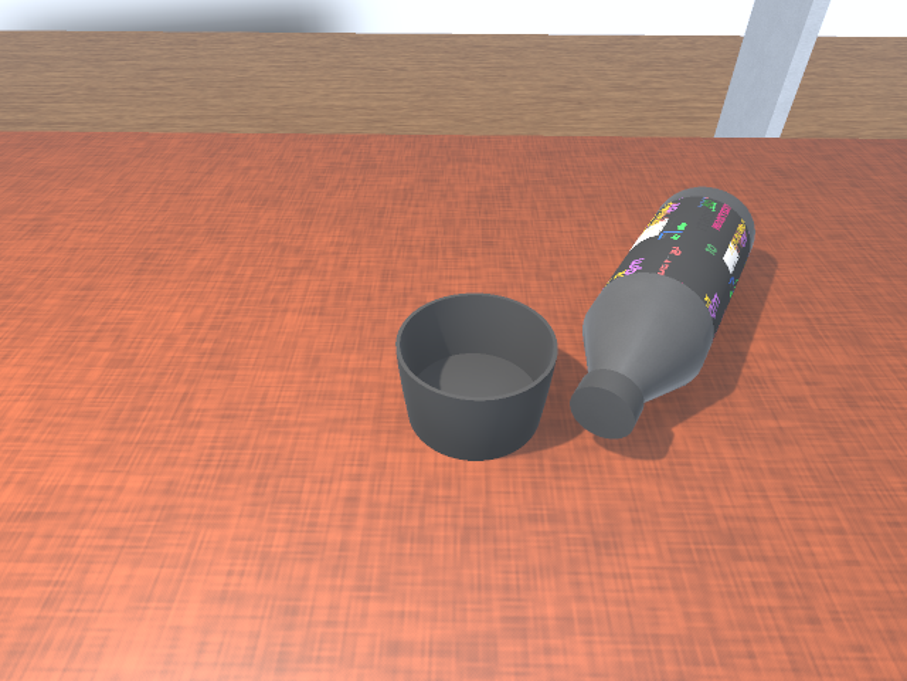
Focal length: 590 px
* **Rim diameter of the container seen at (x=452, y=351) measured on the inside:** 72 mm
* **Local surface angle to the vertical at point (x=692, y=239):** 85 deg
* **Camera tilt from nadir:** 49 deg
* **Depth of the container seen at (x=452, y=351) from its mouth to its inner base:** 38 mm
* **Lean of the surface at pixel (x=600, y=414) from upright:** 0 deg
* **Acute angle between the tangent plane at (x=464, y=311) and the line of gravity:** 3 deg
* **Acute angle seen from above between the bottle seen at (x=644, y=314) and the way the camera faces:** 31 deg
